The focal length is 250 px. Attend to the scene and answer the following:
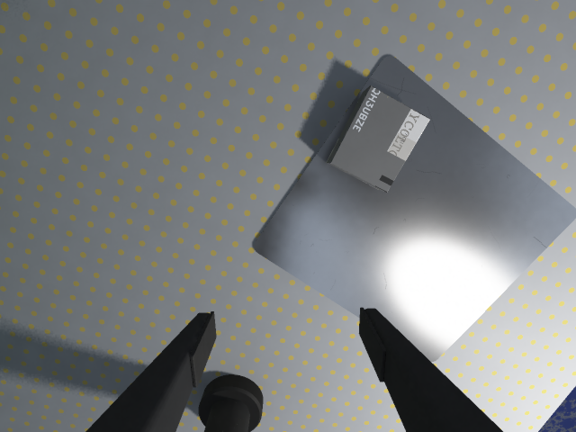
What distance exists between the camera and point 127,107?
27.9 cm

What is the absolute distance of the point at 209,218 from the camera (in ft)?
1.01

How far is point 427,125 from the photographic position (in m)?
0.28

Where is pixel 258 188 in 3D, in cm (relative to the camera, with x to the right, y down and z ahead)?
(-3.5, -3.3, 30.1)

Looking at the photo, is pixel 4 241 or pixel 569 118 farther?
pixel 4 241

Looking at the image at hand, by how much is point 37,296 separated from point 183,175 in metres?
0.26

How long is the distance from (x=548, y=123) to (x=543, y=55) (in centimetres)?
7.3

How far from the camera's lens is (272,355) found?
355 millimetres

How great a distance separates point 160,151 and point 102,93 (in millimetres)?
85

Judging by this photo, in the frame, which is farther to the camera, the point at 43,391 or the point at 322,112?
the point at 43,391

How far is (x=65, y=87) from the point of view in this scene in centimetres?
27.4

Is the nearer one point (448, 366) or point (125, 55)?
point (125, 55)

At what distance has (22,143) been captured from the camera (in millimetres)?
288

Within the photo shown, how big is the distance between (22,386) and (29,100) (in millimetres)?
401

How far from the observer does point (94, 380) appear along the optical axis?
1.192ft

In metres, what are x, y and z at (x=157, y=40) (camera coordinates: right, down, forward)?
(-0.138, -0.186, 0.264)

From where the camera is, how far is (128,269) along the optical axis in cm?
32.4

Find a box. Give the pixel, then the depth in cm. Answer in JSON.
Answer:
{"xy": [377, 139], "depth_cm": 25.8}
